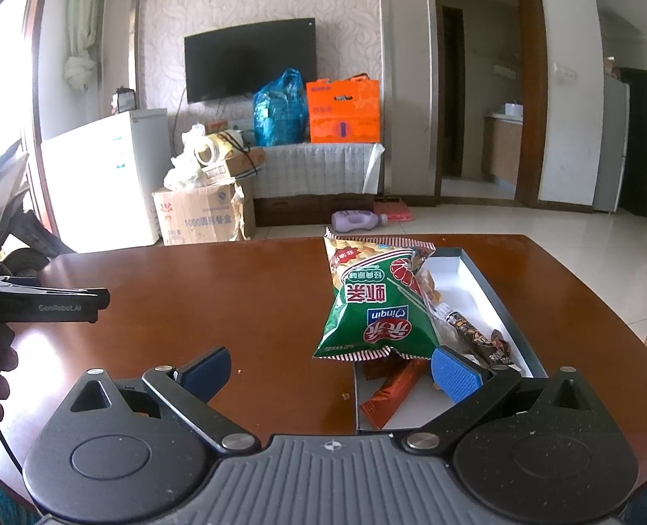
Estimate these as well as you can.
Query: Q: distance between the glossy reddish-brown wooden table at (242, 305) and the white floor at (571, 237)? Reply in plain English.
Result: ~3.00 meters
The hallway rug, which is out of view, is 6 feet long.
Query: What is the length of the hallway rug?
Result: The hallway rug is 6 feet long.
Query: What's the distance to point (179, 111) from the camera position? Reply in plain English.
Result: Point (179, 111) sits about 2.50 meters away.
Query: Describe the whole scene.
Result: A gripper reaches over a glossy brown table towards a shallow box holding packaged snacks. Behind it is a room with a wall-mounted TV, a white appliance, a cardboard box and some bags. A doorway on the right opens onto another room.
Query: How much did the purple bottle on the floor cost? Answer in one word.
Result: Unknown
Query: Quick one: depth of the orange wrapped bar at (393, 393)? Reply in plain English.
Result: It's roughly 0.29 meters from the lens.
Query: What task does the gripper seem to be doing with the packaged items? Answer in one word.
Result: Grasping
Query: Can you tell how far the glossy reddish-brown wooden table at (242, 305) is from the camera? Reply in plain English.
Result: About 0.51 meters from the camera.
